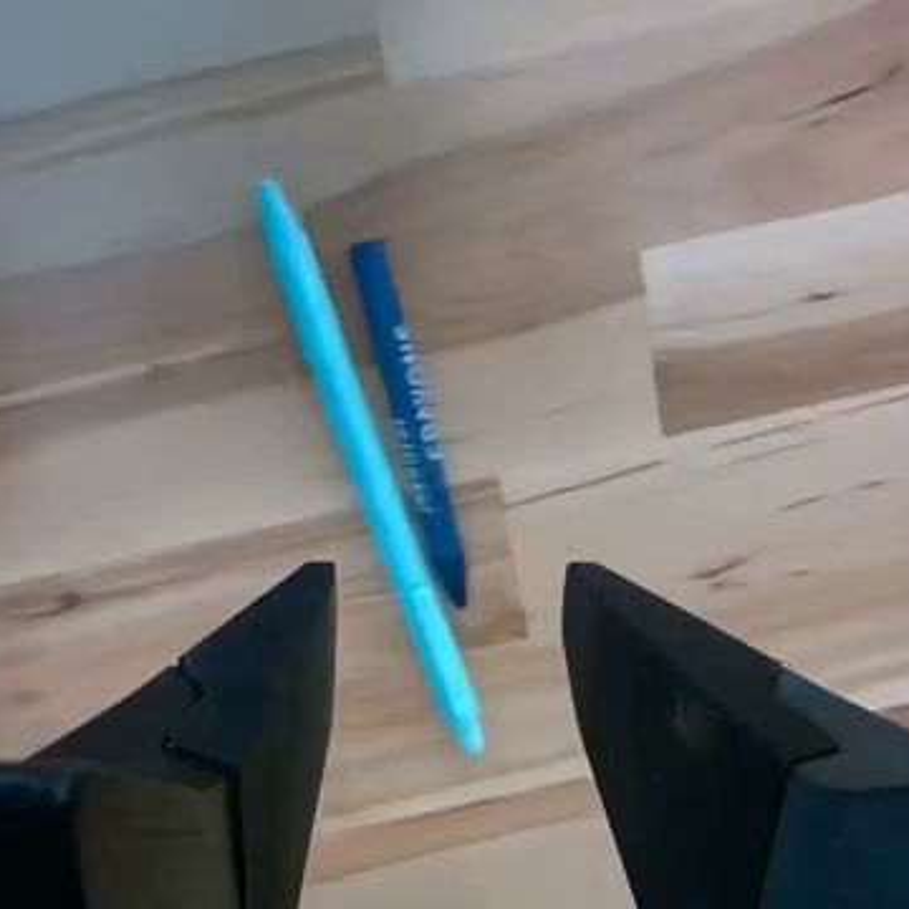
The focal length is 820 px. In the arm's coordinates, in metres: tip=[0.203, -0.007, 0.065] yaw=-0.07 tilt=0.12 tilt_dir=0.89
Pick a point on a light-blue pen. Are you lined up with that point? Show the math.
Light-blue pen: at (362, 455)
Spot straight below the gripper: (409, 455)
Gap right in the image: about -0.011 m
Gap up in the image: about 0.000 m
Image right, in the arm's axes = (cos(yaw), sin(yaw)) = (cos(-0.07), sin(-0.07)) = (0.998, -0.070)
Image up, in the arm's axes = (-sin(yaw), cos(yaw)) = (0.070, 0.998)
Move = gap right * image right + gap up * image up = -0.011 * (0.998, -0.070) + 0.000 * (0.070, 0.998) = (-0.011, 0.001) m
Goal = tip + move = (0.203, -0.007) + (-0.011, 0.001) = (0.192, -0.006) m
Distance to move = sqrt((-0.011)^2 + 0.001^2) = 0.011 m
Lined up (within 0.02 m)? 0.011 < 0.02, so yes
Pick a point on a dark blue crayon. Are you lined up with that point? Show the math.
Dark blue crayon: at (410, 415)
Spot straight below the gripper: (409, 455)
Gap right in the image: about -0.001 m
Gap up in the image: about 0.010 m
Image right, in the arm's axes = (cos(yaw), sin(yaw)) = (cos(-0.07), sin(-0.07)) = (0.998, -0.070)
Image up, in the arm's axes = (-sin(yaw), cos(yaw)) = (0.070, 0.998)
Move = gap right * image right + gap up * image up = -0.001 * (0.998, -0.070) + 0.010 * (0.070, 0.998) = (0.000, 0.010) m
Goal = tip + move = (0.203, -0.007) + (0.000, 0.010) = (0.203, 0.003) m
Distance to move = sqrt(0.000^2 + 0.010^2) = 0.010 m
Lined up (within 0.02 m)? 0.010 < 0.02, so yes
